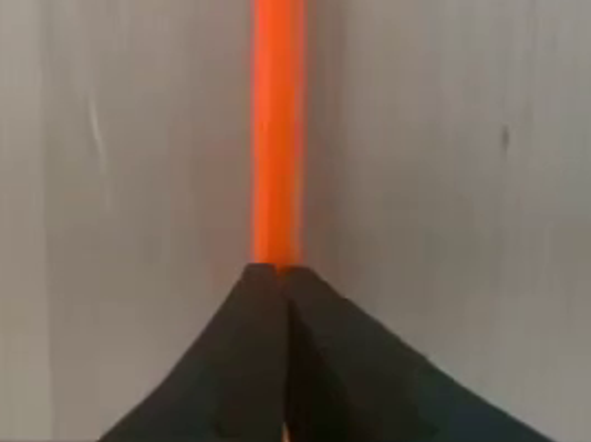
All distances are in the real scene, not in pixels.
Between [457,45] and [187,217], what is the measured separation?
49mm

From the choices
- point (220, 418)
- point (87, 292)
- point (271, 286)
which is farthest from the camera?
point (87, 292)

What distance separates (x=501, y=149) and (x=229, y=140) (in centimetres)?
4.2

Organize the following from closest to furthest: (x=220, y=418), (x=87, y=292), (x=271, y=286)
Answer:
(x=220, y=418) < (x=271, y=286) < (x=87, y=292)

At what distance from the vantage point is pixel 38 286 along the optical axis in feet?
0.392

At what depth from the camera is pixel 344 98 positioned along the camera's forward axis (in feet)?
0.368

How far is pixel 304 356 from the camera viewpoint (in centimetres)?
8.4

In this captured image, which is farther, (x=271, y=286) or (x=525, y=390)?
(x=525, y=390)

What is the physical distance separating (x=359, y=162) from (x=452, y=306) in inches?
1.11

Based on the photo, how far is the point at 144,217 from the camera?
11.6 cm

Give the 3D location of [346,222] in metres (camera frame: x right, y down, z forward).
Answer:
(0.008, 0.000, 0.117)

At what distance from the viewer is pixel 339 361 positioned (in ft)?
0.253

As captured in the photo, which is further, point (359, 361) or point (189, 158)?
point (189, 158)

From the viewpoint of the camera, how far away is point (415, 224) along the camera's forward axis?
11.8cm

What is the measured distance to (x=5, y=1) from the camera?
0.107 meters

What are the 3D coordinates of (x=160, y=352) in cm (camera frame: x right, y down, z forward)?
(-2.3, 2.2, 12.2)

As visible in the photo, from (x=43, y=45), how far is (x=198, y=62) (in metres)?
0.025

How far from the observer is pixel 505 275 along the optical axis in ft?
0.392

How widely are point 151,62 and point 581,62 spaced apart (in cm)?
6.4

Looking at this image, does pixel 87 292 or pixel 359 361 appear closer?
pixel 359 361

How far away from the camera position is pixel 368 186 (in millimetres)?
116

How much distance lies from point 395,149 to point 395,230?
13 millimetres

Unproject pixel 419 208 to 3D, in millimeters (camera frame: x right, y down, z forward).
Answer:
(19, -2, 117)
